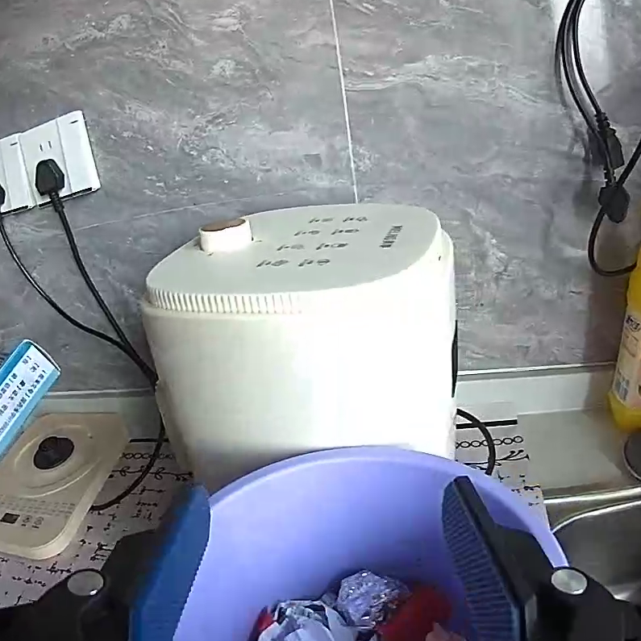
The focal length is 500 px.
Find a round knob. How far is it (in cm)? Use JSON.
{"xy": [222, 236], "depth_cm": 33.5}
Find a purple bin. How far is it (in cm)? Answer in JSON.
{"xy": [297, 524], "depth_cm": 28.4}
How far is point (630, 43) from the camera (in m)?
0.33
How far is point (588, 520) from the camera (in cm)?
40.5
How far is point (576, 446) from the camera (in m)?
0.47
